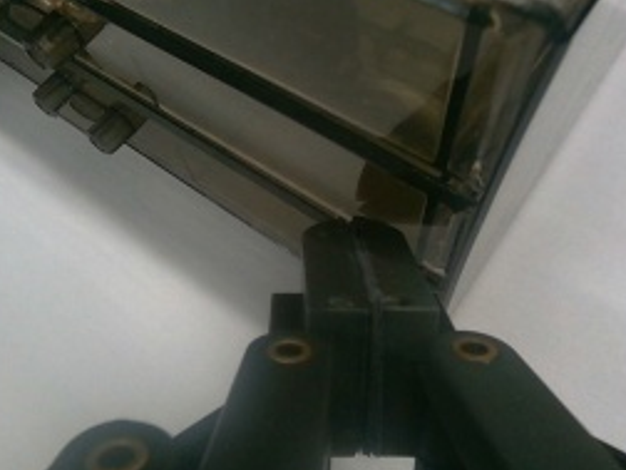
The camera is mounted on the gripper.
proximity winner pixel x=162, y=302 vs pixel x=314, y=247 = pixel x=314, y=247
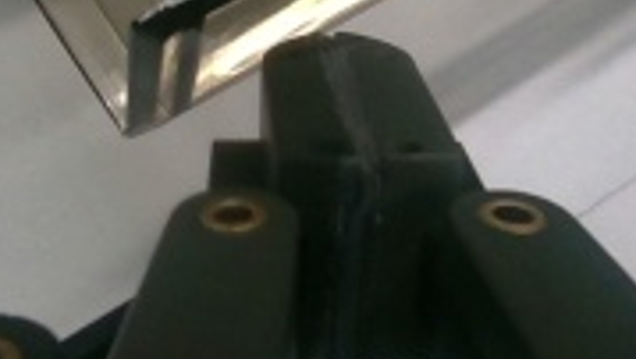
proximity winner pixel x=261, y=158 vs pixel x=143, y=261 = pixel x=261, y=158
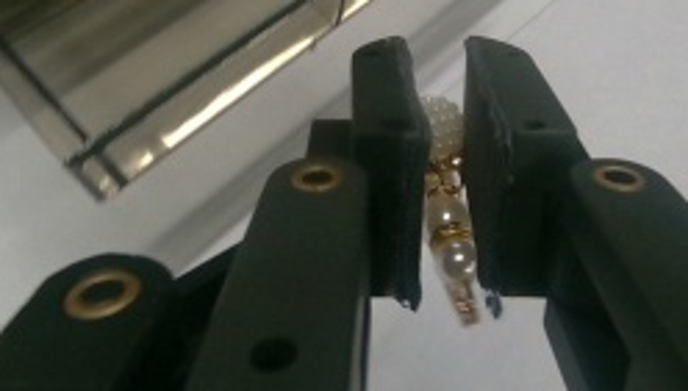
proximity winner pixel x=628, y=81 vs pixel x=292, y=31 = pixel x=292, y=31
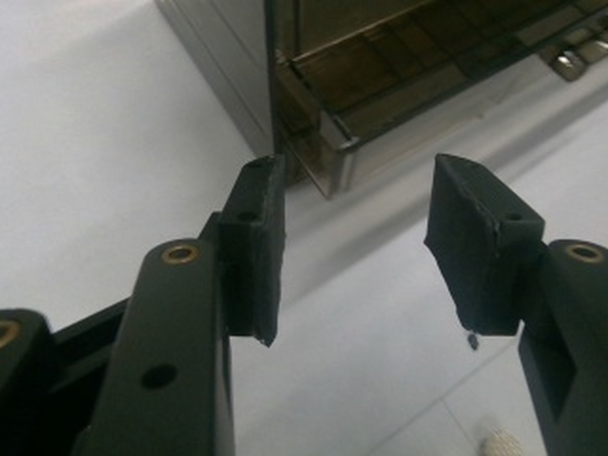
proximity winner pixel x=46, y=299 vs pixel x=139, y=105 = pixel x=46, y=299
